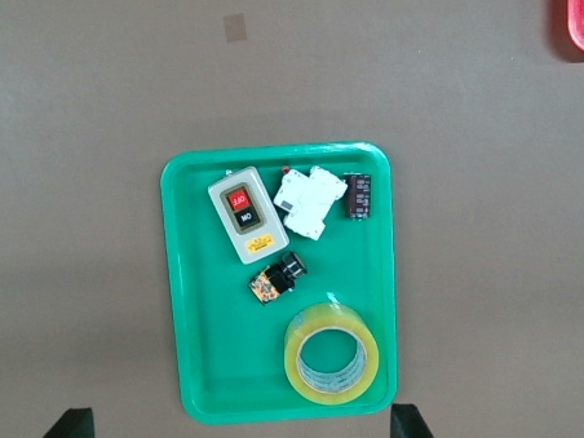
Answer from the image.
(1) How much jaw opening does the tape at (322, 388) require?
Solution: 109mm
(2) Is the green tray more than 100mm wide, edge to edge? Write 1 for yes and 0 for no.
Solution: 1
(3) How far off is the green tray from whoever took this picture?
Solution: 625mm
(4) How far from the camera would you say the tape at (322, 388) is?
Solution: 597mm
